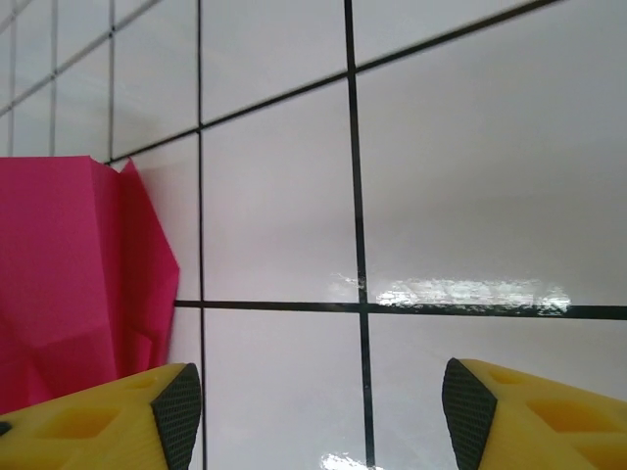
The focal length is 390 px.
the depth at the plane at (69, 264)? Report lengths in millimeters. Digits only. 213
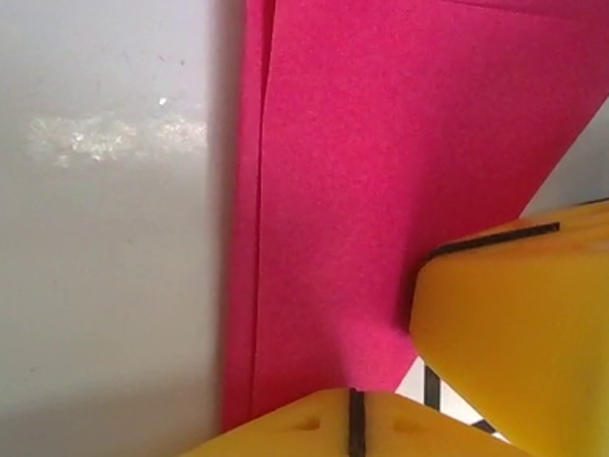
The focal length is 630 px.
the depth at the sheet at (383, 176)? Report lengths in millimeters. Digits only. 94
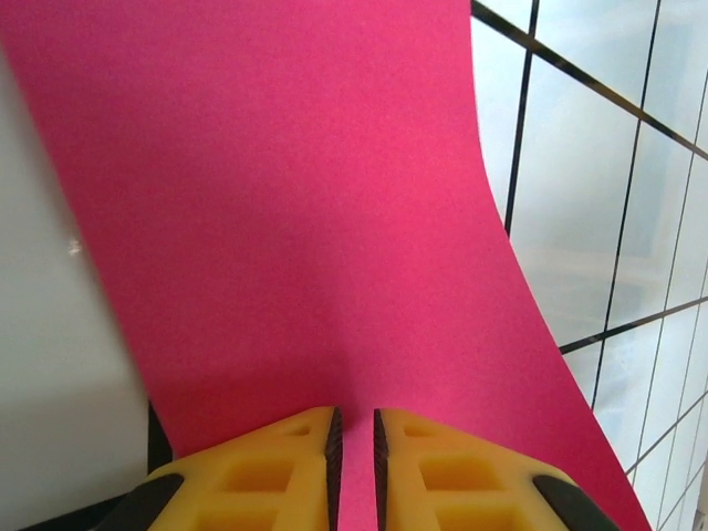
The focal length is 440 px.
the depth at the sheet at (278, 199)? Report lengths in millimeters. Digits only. 79
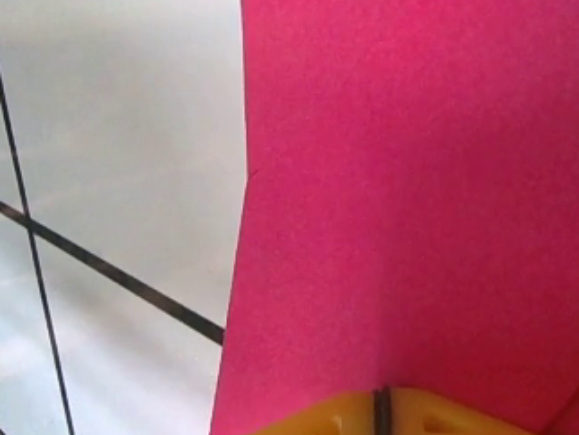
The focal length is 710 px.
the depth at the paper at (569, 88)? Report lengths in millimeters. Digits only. 61
